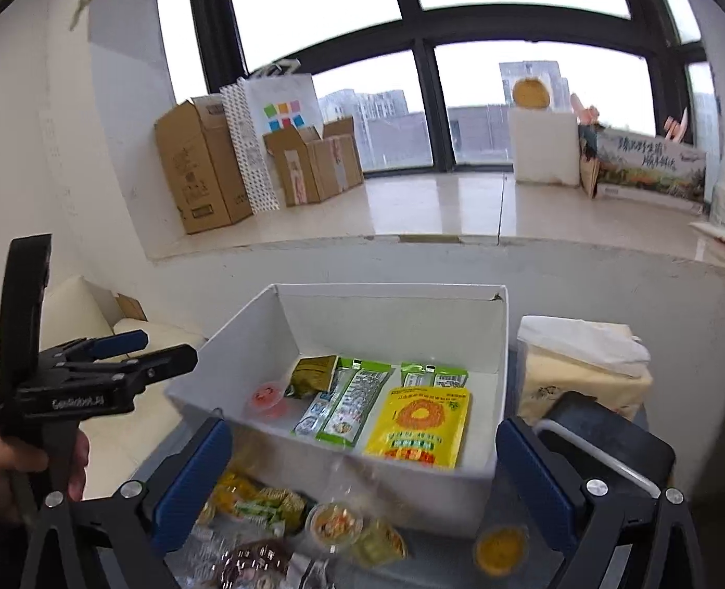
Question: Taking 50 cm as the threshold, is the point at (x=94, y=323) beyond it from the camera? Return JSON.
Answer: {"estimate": true}

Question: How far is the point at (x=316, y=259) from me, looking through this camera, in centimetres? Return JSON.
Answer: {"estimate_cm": 52.7}

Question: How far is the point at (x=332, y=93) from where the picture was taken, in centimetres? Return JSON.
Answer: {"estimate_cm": 91.0}

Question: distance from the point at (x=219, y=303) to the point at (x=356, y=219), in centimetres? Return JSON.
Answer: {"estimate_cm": 39.9}

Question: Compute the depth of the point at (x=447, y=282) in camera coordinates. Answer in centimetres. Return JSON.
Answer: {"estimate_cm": 44.5}

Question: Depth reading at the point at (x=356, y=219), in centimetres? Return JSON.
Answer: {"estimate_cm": 56.3}

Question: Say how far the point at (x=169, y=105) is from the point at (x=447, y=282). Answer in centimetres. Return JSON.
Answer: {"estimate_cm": 101.1}

